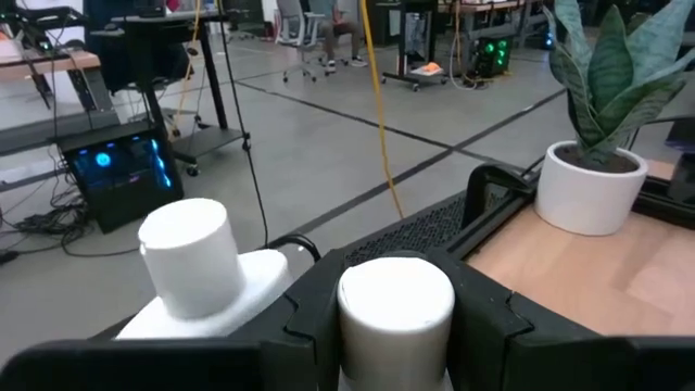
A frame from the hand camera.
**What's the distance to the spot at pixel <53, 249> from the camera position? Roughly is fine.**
around 176 cm

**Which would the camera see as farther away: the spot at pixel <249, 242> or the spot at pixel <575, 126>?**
the spot at pixel <249, 242>

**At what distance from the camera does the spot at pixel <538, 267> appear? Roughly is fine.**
around 34 cm

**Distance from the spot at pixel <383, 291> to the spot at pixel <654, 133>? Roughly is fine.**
around 346 cm

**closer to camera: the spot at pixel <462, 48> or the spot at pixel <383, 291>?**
the spot at pixel <383, 291>

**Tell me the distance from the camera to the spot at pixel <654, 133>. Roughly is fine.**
around 262 cm

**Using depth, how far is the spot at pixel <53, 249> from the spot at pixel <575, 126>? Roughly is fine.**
around 225 cm

